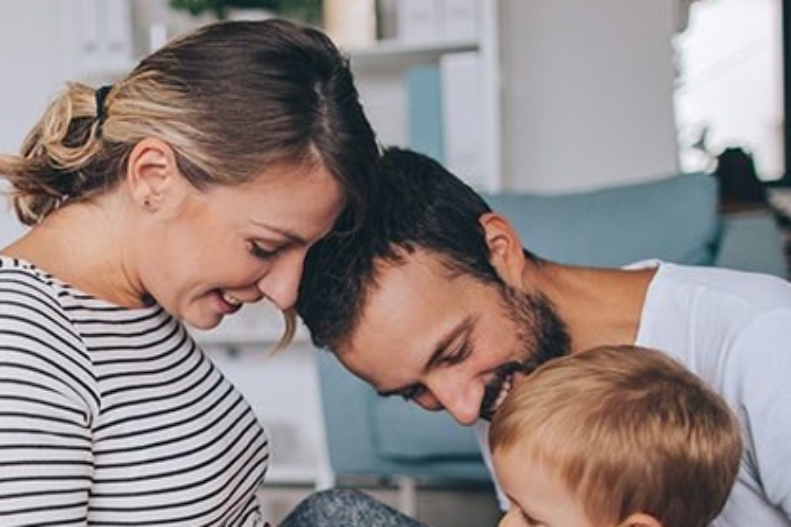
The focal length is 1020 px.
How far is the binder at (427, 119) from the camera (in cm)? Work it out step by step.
Endpoints: (424, 65), (429, 156)
Physical size ≈ 28.5 cm
Size in the image = √((429 − 424)² + (156 − 65)²) = 91 px
Distance = focal length × physical size ÷ size in the image = 1020 × 28.5 ÷ 91 = 319.5 cm
